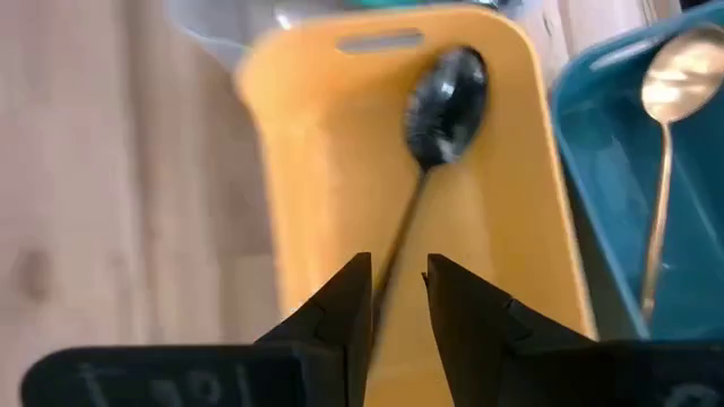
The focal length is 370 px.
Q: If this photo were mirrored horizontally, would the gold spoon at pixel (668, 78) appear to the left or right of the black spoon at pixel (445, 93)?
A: left
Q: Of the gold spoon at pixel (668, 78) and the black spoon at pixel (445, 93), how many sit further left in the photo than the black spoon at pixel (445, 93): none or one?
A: none
